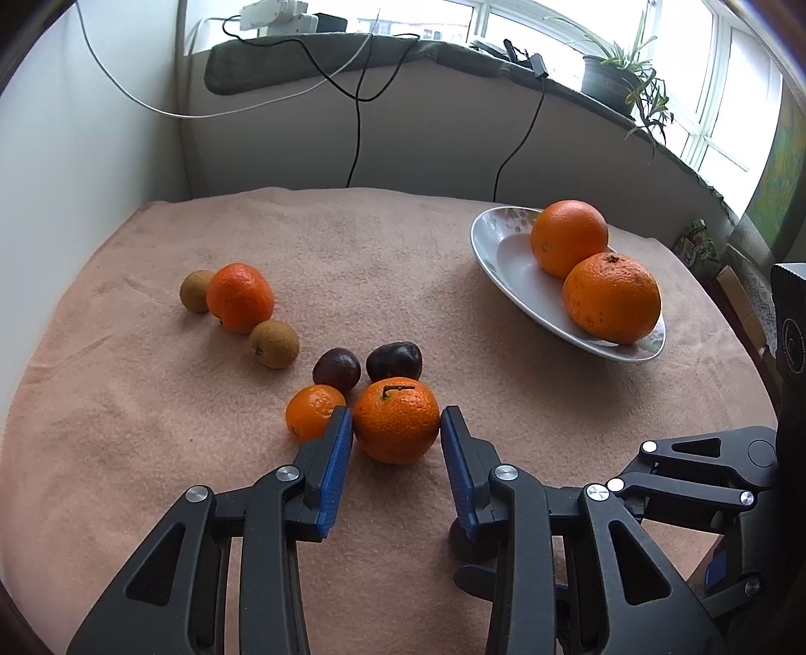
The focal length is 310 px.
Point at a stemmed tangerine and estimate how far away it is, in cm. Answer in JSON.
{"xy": [396, 421], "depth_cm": 11.3}
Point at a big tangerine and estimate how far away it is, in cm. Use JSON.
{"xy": [240, 298], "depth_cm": 14.7}
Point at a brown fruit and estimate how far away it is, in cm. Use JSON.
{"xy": [274, 344], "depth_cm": 14.4}
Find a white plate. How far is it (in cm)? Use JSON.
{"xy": [509, 262], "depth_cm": 23.0}
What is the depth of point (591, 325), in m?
0.173
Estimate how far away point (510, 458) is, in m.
0.134
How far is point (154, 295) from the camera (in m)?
0.175
